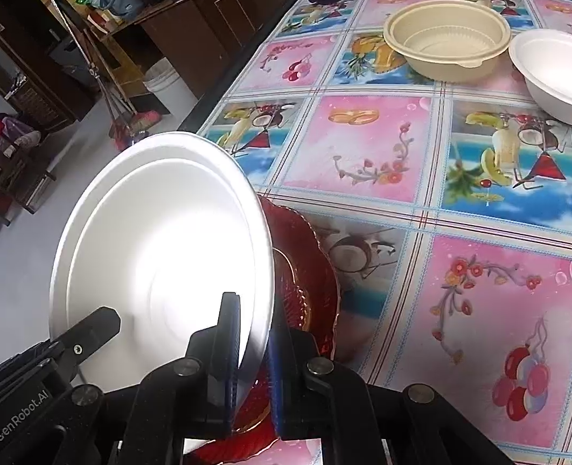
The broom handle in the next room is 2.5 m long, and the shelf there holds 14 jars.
Query: Estimate depth: the table at pixel <482, 223>.
Result: Roughly 0.216 metres from the viewpoint.
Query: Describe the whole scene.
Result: A table is covered with a pink and blue cloth printed with fruit, drinks and flowers. A white bowl is tilted at a black gripper above a red plate, and a beige bowl and another white bowl sit toward the upper right. Beyond the table are a grey floor, brown furniture and a white container.
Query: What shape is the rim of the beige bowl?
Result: Round
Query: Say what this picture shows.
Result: A black gripper is at a white bowl tilted over a red plate on a table with a colorful patterned covering.
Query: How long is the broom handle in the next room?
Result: The broom handle is 2.5 m long.
Query: In terms of depth, which comes first from the camera: the spot at pixel <43, 316> or the spot at pixel <164, 261>?
Result: It looks like the spot at pixel <164, 261> is nearer.
